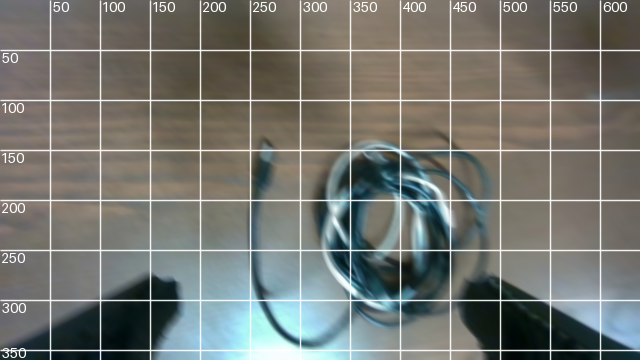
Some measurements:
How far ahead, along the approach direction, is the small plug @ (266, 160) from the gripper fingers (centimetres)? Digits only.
16.6
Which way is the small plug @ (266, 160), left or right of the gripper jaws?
left
